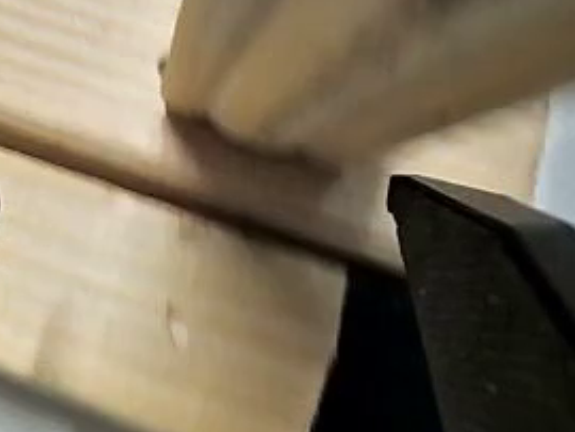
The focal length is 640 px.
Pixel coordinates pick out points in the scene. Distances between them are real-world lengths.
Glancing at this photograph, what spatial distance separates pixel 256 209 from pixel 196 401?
0.035 metres

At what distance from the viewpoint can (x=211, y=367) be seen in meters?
0.114

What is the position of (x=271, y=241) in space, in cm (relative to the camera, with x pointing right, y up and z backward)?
(-0.3, -0.5, -12.3)

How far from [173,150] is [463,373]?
64 millimetres

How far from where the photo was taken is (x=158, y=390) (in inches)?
4.39

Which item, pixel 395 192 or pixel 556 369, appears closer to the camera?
pixel 556 369

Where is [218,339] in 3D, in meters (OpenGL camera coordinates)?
(-0.012, -0.022, -0.116)

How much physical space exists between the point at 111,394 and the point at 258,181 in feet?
0.151

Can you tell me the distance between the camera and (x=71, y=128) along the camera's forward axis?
0.392ft

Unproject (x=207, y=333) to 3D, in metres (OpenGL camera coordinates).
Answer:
(-0.014, -0.021, -0.116)

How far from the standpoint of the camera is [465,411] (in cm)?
8.2

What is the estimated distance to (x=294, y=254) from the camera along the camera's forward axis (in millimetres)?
123

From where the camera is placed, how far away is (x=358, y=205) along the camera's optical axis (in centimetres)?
12.4

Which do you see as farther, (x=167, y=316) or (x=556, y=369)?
(x=167, y=316)

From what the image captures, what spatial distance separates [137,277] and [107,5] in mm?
58

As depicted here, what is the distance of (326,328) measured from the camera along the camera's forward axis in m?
0.119

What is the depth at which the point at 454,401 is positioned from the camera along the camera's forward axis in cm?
8.5

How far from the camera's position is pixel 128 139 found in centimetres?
12.0

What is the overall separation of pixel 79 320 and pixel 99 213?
20 millimetres

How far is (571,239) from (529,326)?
0.012 metres
